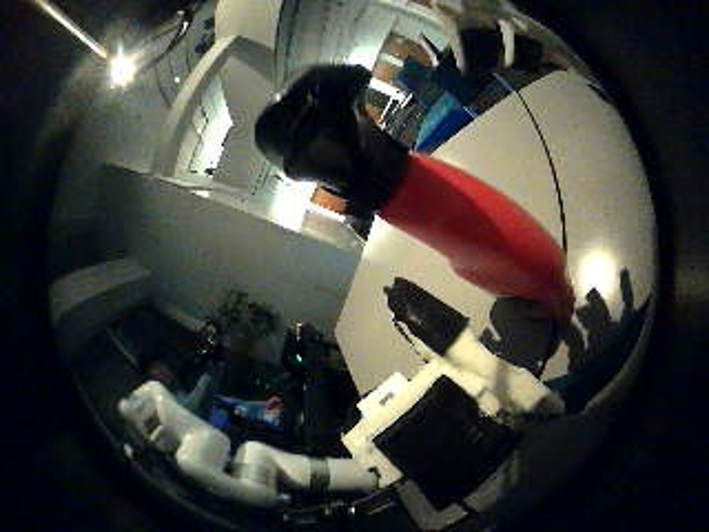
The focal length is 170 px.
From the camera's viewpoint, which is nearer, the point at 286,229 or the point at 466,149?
the point at 466,149

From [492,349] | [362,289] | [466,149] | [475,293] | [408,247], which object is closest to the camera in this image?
[492,349]

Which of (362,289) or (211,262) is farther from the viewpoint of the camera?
(211,262)

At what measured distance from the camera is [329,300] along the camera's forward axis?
2.043m

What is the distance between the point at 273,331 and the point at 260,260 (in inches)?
38.55

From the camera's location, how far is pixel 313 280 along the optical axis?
75.87 inches

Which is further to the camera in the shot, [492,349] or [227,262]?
[227,262]

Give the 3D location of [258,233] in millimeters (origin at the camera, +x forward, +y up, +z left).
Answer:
(1652, 310, 1031)

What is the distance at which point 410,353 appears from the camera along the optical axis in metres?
0.330

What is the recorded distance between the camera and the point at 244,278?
175.1cm

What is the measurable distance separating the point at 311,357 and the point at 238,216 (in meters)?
1.625

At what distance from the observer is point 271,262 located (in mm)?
1769

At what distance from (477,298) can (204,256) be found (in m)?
2.389

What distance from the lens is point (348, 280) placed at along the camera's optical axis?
2.018 metres

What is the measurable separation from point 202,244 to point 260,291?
0.910 meters

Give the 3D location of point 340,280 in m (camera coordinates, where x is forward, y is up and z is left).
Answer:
(1.993, -0.217, 0.157)

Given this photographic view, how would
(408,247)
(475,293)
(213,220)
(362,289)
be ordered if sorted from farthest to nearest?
(213,220), (362,289), (408,247), (475,293)

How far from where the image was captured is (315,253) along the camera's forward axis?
72.53 inches

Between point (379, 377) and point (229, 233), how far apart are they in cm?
197.7

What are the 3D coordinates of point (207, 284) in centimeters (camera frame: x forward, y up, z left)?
(166.6, -28.3, 183.6)

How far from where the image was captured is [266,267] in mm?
1773

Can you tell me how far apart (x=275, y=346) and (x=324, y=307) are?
3.148ft

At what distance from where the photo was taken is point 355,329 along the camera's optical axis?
27.13 inches
